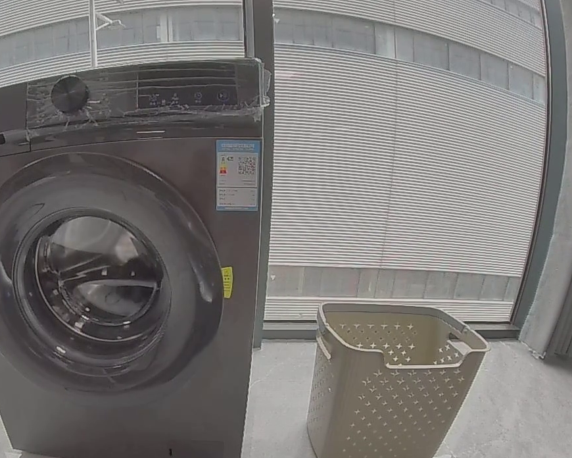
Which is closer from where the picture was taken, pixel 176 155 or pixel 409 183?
pixel 176 155

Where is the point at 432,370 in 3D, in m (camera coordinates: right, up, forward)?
(0.325, -0.275, 0.690)

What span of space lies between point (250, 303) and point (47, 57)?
1.232 metres

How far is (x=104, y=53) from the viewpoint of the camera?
1127mm

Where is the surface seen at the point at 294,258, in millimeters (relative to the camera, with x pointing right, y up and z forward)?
(34, -114, 1397)

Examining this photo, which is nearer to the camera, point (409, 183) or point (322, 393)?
point (322, 393)

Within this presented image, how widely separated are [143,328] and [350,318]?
54.3 centimetres

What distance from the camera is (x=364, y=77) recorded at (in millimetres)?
1330

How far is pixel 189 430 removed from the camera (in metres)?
0.607

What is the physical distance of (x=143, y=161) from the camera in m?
0.508

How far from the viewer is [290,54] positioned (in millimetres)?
1243

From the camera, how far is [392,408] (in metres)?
0.696

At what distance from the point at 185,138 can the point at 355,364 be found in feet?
1.696

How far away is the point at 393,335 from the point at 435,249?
748mm

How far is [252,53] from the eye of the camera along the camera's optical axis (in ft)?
3.769

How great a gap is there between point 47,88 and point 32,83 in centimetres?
3.0

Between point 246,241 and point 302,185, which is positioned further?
point 302,185

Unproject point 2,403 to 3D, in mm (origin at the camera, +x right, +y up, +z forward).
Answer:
(-618, -366, 512)

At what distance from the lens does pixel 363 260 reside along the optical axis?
58.11 inches

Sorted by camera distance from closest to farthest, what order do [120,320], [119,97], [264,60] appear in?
[119,97] < [120,320] < [264,60]

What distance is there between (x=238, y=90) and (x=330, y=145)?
0.867 meters

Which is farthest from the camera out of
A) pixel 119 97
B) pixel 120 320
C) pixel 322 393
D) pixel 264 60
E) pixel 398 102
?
pixel 398 102

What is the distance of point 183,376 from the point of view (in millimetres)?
583
